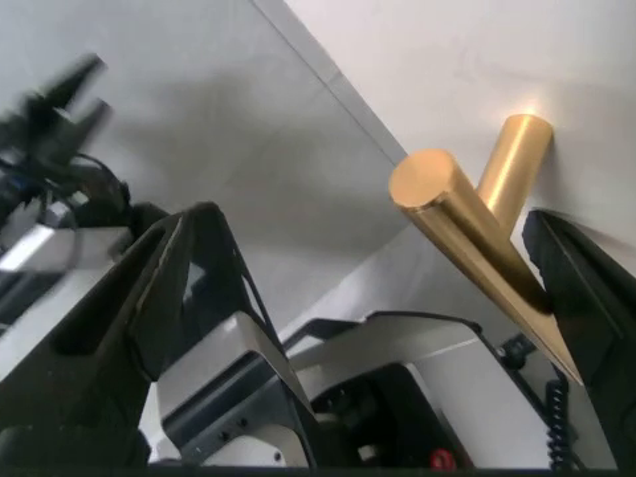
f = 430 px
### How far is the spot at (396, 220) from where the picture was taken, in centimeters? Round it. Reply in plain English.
The spot at (396, 220) lies at roughly 91 centimeters from the camera.

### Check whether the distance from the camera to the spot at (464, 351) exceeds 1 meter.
No

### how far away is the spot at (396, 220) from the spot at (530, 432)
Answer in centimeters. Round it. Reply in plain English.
The vector from the spot at (530, 432) to the spot at (396, 220) has a length of 47 centimeters.

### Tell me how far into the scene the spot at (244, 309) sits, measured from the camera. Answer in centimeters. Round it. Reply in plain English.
Looking through the camera, the spot at (244, 309) is about 51 centimeters away.

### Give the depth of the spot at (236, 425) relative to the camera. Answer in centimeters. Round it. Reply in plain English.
The spot at (236, 425) is at a depth of 45 centimeters.

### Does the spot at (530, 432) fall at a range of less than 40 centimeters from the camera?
No

